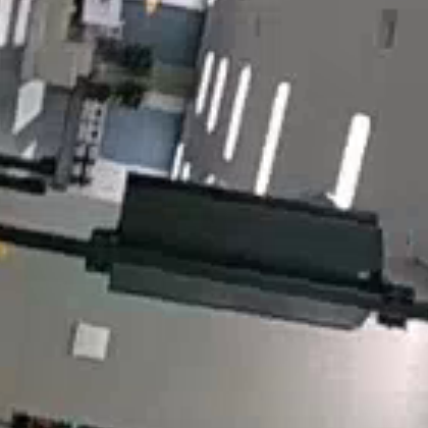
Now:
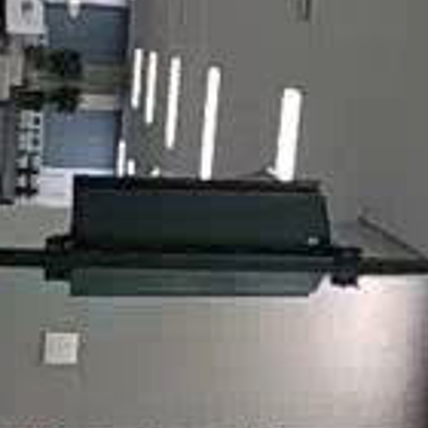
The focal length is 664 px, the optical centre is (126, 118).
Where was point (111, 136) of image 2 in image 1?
[171, 137]
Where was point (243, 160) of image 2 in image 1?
[302, 180]
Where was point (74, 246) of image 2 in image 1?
[119, 241]
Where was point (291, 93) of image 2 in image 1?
[361, 119]
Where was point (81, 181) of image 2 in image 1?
[134, 180]
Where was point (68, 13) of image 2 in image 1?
[145, 10]
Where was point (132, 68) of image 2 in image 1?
[202, 73]
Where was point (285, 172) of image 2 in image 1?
[344, 199]
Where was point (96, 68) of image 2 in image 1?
[165, 68]
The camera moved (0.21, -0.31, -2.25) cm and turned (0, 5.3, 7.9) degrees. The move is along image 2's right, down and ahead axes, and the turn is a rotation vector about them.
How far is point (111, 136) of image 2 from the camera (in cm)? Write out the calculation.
Same point in image 1: (171, 137)
Lens distortion: small
Corrected for the turn = (171, 137) rotated by (0, -5.3, -7.9) degrees = (112, 135)
Disparity in x = 112 − 111 = 1 px, too small to triangulate
Depth ≈ 1075.2 cm
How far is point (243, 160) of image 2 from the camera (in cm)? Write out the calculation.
Same point in image 1: (302, 180)
Lens distortion: small
Corrected for the turn = (302, 180) rotated by (0, -5.3, -7.9) degrees = (244, 159)
Disparity in x = 244 − 243 = 1 px, too small to triangulate
Depth ≈ 537.1 cm
